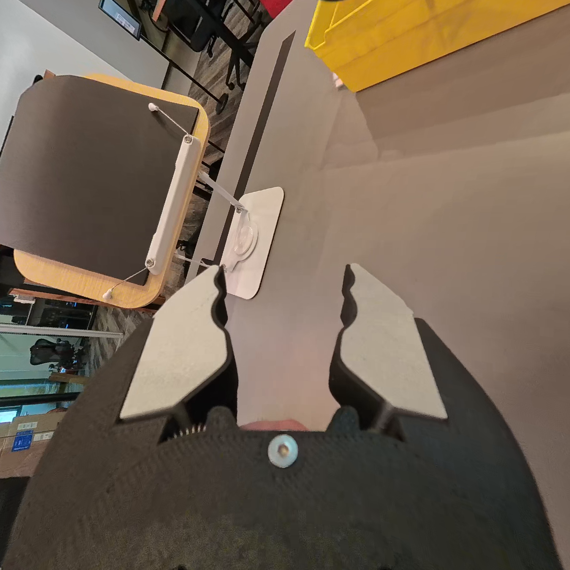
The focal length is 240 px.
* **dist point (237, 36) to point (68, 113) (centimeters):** 397
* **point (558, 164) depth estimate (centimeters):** 20
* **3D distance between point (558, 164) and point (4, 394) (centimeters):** 681
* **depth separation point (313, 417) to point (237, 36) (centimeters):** 276
